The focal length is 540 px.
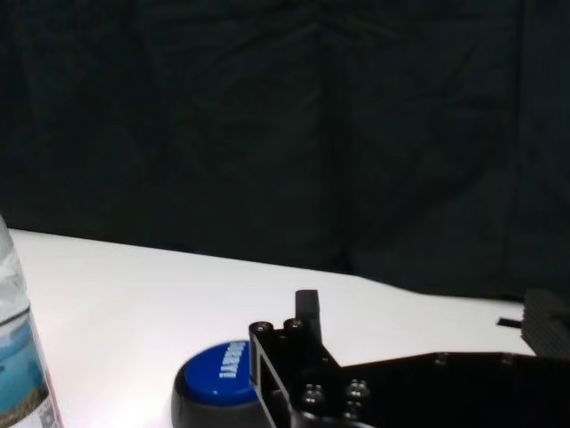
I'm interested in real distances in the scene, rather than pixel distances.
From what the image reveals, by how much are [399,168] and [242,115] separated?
0.171m

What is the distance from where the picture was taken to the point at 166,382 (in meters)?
0.401

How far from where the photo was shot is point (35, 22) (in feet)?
2.000

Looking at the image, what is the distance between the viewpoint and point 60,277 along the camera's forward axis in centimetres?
62.3

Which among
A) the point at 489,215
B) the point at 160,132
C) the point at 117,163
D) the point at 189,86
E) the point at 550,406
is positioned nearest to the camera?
the point at 550,406

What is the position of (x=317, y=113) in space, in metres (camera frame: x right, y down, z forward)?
(0.024, -0.106, 0.530)

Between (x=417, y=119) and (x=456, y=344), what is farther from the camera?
(x=417, y=119)

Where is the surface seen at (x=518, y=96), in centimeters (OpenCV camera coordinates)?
(17.4, -9.6, 42.0)

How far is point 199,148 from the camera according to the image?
586 millimetres

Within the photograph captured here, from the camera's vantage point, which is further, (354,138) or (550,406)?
(354,138)

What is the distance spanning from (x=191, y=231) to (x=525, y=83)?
15.63 inches

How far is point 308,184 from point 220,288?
0.466ft

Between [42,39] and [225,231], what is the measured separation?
29.9 centimetres

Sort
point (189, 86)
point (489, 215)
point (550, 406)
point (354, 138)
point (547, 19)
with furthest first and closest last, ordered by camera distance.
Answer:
point (189, 86), point (354, 138), point (489, 215), point (547, 19), point (550, 406)

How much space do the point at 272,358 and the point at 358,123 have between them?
15.63 inches

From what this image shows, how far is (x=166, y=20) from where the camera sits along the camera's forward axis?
1.753ft

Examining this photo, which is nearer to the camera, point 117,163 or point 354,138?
point 354,138

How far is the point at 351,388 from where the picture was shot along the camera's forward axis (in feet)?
0.357

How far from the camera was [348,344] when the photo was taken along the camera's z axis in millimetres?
434

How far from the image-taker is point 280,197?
1.891 ft

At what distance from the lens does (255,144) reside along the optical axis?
56.0 centimetres

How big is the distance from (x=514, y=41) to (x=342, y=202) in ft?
0.723

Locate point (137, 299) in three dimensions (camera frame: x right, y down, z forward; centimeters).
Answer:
(-15.8, 7.9, 54.9)
